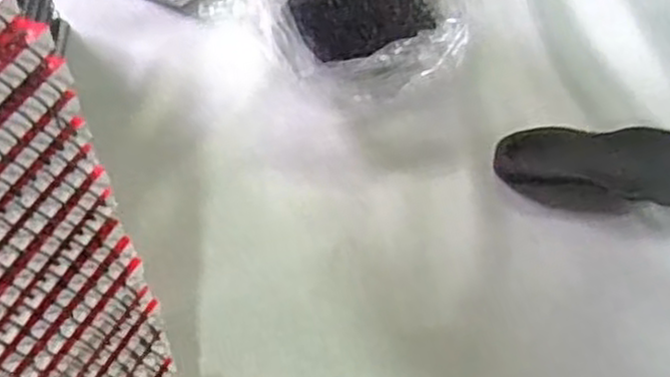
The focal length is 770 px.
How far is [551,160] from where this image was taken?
19.31 inches

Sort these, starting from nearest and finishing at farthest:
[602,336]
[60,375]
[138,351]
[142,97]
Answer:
[60,375] → [138,351] → [602,336] → [142,97]

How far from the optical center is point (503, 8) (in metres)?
0.609

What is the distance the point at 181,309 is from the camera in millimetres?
452

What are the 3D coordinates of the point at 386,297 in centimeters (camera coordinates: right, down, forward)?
(2.9, 6.2, 44.8)

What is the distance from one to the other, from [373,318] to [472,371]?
59 millimetres

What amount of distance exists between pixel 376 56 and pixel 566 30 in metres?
0.166

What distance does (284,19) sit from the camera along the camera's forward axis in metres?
0.521

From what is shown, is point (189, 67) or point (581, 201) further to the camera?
point (189, 67)

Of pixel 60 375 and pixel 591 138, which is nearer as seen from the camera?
pixel 60 375

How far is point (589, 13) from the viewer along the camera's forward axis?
0.586 m

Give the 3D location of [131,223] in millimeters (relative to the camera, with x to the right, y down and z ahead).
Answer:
(-132, 22, 493)

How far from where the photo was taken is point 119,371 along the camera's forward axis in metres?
0.294

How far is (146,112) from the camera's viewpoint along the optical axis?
539 mm

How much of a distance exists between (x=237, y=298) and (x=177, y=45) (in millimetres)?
220

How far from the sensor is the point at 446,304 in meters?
0.449

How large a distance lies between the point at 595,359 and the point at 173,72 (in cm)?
33.7

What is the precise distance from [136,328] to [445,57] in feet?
0.925

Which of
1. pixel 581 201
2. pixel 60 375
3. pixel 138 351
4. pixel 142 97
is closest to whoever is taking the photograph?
pixel 60 375

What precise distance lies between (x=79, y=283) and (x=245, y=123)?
0.973 ft

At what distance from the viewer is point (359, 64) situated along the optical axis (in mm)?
506

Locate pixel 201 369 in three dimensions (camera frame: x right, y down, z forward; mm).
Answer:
(-73, 99, 426)
